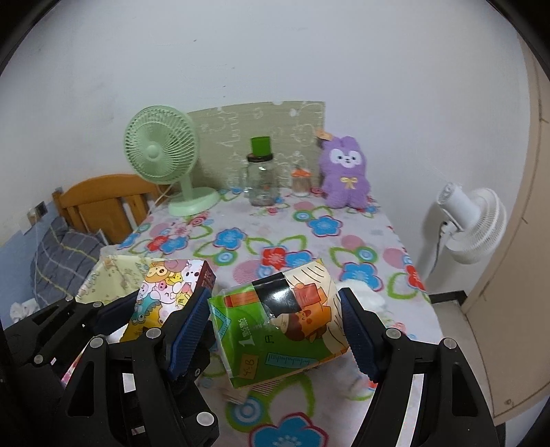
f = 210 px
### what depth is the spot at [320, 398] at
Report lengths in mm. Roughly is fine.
193 mm

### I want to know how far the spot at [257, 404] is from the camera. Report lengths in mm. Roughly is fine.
191 mm

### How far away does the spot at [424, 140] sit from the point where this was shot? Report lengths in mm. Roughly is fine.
532 mm

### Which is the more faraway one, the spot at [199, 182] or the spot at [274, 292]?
The spot at [199, 182]

